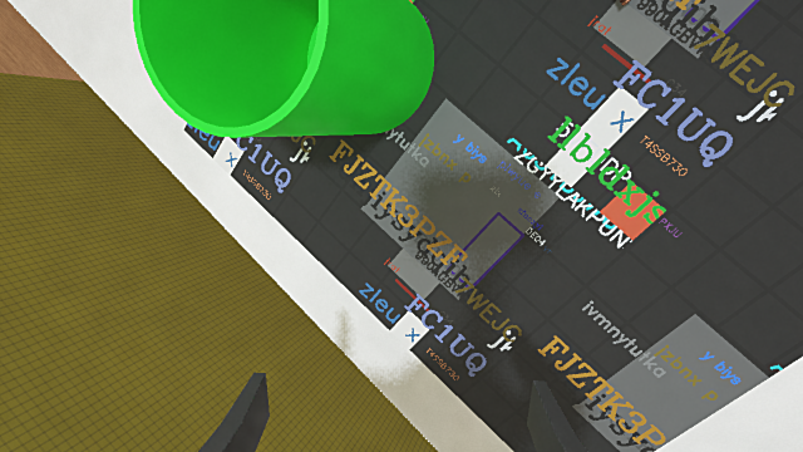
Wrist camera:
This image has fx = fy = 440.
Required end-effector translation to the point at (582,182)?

Right 8.4 centimetres, up 5.7 centimetres and forward 7.8 centimetres.

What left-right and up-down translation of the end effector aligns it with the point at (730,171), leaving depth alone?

Right 13.7 centimetres and up 6.6 centimetres.

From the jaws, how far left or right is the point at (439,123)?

Right 1.9 centimetres.

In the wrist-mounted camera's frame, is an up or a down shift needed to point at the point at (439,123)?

Up.

